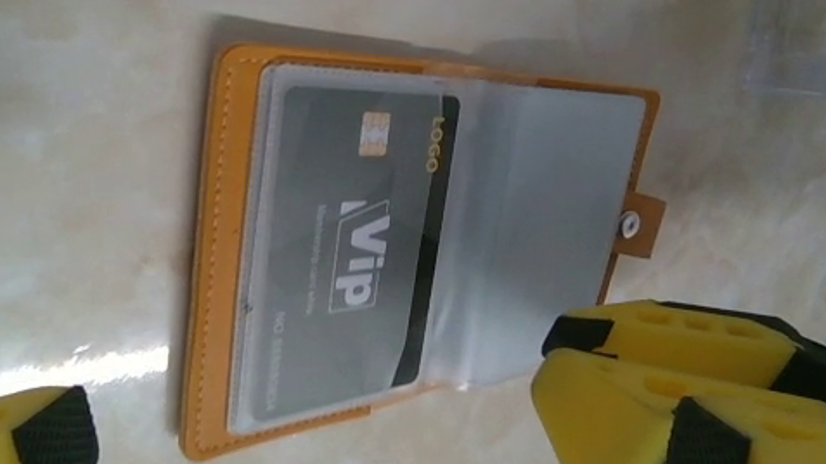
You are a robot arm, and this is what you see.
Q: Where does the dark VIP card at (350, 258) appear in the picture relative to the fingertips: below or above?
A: above
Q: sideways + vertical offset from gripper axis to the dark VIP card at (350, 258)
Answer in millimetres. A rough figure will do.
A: 8 left, 24 down
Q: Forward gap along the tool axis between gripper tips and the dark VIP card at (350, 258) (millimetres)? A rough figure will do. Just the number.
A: 80
